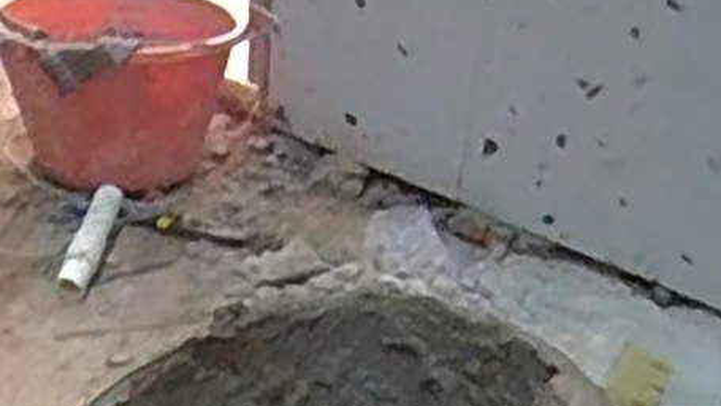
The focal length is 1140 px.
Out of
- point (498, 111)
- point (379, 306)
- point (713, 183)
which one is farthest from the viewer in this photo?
point (498, 111)

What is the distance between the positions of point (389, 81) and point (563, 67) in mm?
194

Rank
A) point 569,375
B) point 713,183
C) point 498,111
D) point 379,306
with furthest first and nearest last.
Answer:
point 498,111, point 713,183, point 379,306, point 569,375

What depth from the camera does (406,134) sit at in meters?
1.156

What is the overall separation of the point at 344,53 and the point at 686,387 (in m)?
0.478

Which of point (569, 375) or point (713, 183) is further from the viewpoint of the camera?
point (713, 183)

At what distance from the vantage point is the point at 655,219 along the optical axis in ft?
3.347

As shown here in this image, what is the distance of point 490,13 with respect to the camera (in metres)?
1.058

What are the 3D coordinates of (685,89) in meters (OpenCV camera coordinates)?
(0.276, -0.096, 0.968)

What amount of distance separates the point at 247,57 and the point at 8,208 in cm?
32.4

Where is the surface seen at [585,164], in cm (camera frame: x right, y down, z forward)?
(20.7, -3.5, 104.6)

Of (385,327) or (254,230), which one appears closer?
(385,327)

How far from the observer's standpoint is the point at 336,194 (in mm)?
1224

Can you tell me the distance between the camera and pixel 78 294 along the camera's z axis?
101.1 cm

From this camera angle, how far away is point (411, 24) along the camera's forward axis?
110.8 cm

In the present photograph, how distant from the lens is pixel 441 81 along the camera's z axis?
43.68 inches

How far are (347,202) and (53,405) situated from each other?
0.417 meters

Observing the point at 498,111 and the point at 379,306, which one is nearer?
the point at 379,306

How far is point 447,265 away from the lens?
1047 millimetres

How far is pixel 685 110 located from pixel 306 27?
403 mm

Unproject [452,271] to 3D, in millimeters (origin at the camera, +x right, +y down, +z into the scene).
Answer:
(85, 63, 1042)

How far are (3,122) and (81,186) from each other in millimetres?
188

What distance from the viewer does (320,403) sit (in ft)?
2.372
